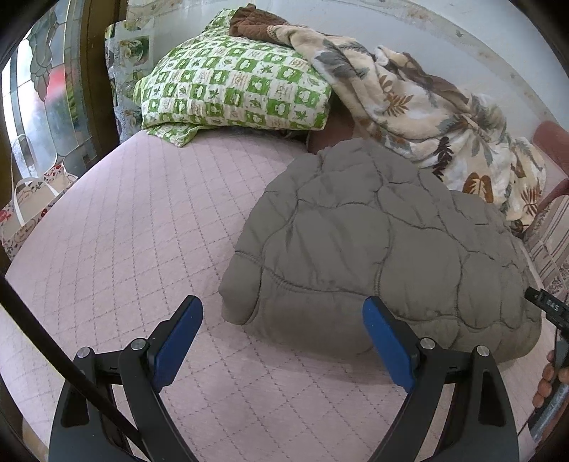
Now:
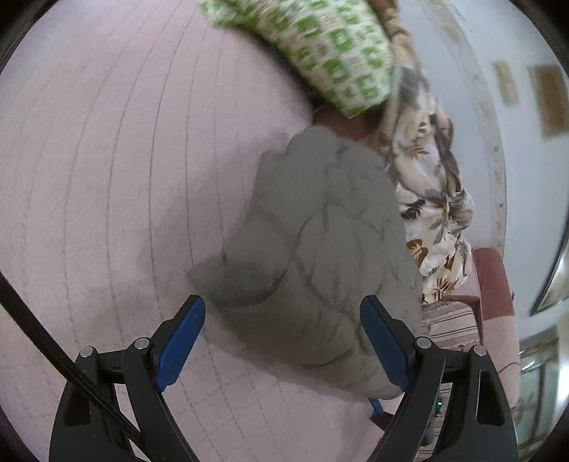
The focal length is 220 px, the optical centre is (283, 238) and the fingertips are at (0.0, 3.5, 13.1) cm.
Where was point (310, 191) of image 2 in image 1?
[274, 217]
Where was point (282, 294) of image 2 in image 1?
[267, 298]
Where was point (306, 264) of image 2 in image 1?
[276, 268]
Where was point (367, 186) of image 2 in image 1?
[343, 175]
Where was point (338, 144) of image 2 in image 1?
[318, 158]
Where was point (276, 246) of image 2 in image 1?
[245, 268]
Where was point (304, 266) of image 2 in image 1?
[274, 270]
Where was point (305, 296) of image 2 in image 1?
[284, 292]
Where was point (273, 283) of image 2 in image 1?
[257, 294]
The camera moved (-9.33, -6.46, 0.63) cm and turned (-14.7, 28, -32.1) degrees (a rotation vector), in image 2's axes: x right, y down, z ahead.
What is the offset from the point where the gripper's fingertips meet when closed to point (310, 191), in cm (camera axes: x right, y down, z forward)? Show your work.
Same point in image 1: (274, 217)
Lens distortion: small
With the camera's turn undone = (274, 217) rotated by (14.7, -28, 32.1) degrees = (190, 116)
Disparity in x = 190 - 310 = -120 px
Pixels from centre = 190 - 283 = -93 px
Depth = (focal length * move right - pixels from centre * move ahead) / disparity = (220 * (-9.33) - (-93) * 0.63) / (-120) = (-2052.6 - (-58.59)) / (-120) = -1994.01 / (-120) = 16.6 cm
Right of the camera ≈ 2.2 cm
Down from the camera ≈ -3.6 cm
Offset = (right, down, depth) - fingertips = (2.2, -3.6, 16.6) - (0.0, 3.5, 13.1) = (2.2, -7.1, 3.5) cm
Is that point where the fingertips would close? no
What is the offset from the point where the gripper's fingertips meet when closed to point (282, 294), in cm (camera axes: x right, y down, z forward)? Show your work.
Same point in image 1: (267, 298)
Lens distortion: small
With the camera's turn undone = (267, 298) rotated by (14.7, -28, 32.1) degrees = (132, 194)
Disparity in x = 132 - 282 = -150 px
Pixels from centre = 132 - 283 = -151 px
Depth = (focal length * move right - pixels from centre * move ahead) / disparity = (220 * (-9.33) - (-151) * 0.63) / (-150) = (-2052.6 - (-95.13)) / (-150) = -1957.47 / (-150) = 13.0 cm
Right of the camera = (x - centre x) * depth / focal length = (282 - 283) * 13.0 / 220 = -0.1 cm
Down from the camera = (y - centre y) * depth / focal length = (294 - 238) * 13.0 / 220 = 3.3 cm
Offset = (right, down, depth) - fingertips = (-0.1, 3.3, 13.0) - (0.0, 3.5, 13.1) = (-0.1, -0.2, -0.1) cm
Is that point where the fingertips would close? yes
